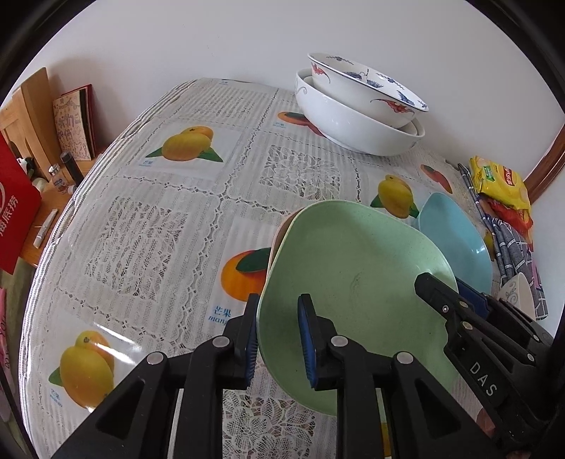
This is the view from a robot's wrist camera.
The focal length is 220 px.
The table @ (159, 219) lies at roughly 0.158m from the camera.
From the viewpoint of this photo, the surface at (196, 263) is 0.149m away.
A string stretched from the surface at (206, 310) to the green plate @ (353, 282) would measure 0.107m.
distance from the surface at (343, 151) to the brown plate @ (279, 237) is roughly 0.183m
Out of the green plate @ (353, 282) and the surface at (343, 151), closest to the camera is the green plate @ (353, 282).
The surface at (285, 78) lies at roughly 0.311m from the camera.
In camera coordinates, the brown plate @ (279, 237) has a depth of 0.138m.
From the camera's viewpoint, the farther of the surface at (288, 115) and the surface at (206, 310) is the surface at (288, 115).
